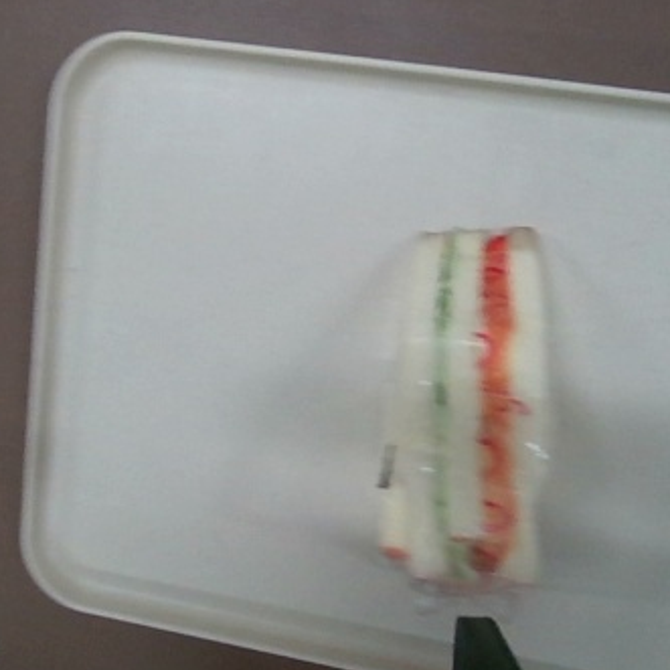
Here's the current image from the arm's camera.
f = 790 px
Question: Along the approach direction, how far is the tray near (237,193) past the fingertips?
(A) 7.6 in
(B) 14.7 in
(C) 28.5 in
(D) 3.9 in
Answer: A

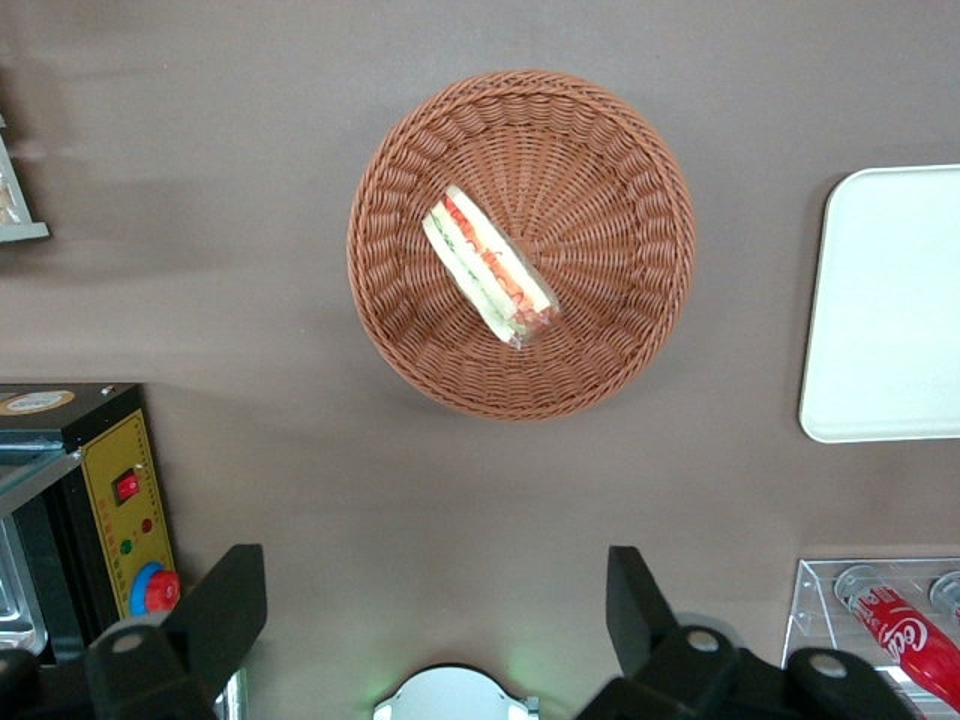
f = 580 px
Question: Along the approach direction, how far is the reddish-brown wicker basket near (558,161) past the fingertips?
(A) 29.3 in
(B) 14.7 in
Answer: B

